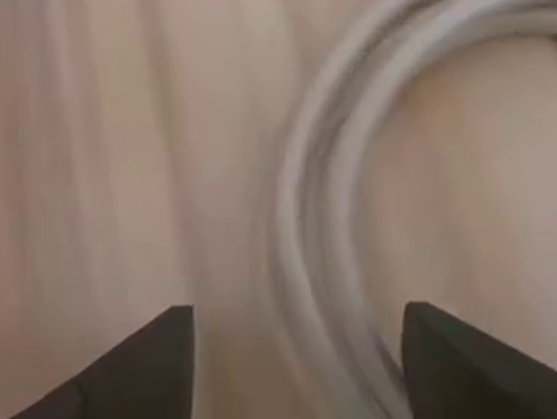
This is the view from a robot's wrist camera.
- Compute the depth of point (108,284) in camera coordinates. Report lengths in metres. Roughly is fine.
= 0.13
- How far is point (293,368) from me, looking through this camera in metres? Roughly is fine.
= 0.13
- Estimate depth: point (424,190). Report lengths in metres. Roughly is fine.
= 0.14
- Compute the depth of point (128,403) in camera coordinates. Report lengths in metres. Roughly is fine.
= 0.07
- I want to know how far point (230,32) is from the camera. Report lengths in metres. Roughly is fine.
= 0.15
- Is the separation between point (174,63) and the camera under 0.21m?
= yes
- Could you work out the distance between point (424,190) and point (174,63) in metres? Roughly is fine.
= 0.07
